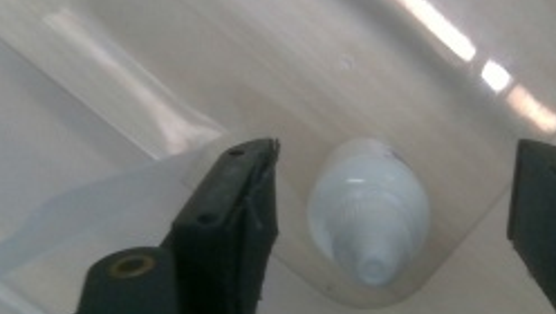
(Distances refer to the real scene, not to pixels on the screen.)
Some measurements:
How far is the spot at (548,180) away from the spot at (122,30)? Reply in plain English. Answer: 15 cm
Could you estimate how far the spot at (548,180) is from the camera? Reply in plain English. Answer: Around 8 cm.
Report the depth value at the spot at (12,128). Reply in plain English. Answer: The depth is 19 cm.
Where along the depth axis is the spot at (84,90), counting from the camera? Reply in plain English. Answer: 18 cm.
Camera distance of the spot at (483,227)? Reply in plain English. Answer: About 17 cm from the camera.
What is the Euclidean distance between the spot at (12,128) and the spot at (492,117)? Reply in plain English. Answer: Close to 17 cm.
